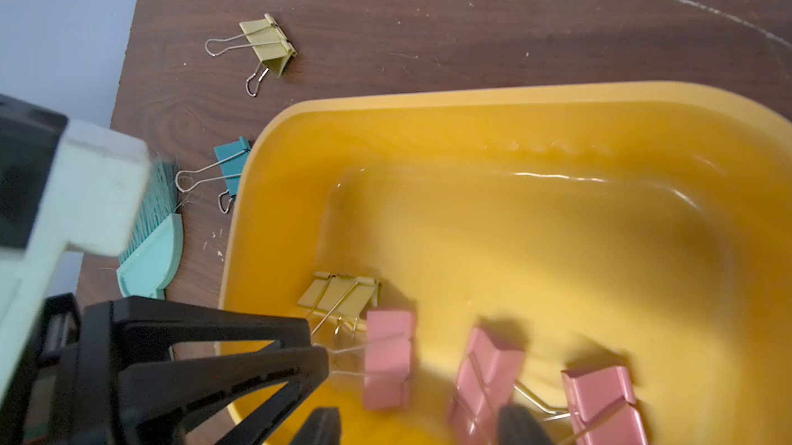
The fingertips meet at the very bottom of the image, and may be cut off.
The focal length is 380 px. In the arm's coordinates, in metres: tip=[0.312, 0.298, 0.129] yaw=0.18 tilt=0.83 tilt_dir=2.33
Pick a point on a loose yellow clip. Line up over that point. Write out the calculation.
Loose yellow clip: pixel (269, 42)
Spot straight below the gripper: (507, 370)
Gap right in the picture: about -0.187 m
Gap up in the picture: about 0.226 m
Picture right, in the arm's axes = (cos(yaw), sin(yaw)) = (cos(0.18), sin(0.18)) = (0.984, 0.179)
Picture up, in the arm's axes = (-sin(yaw), cos(yaw)) = (-0.179, 0.984)
Move = gap right * picture right + gap up * picture up = -0.187 * (0.984, 0.179) + 0.226 * (-0.179, 0.984) = (-0.224, 0.189) m
New position = tip + move = (0.312, 0.298) + (-0.224, 0.189) = (0.088, 0.487) m
Distance to move = sqrt((-0.224)^2 + 0.189^2) = 0.293 m
Lined up before moving (within 0.02 m)? 0.293 >= 0.02, so no
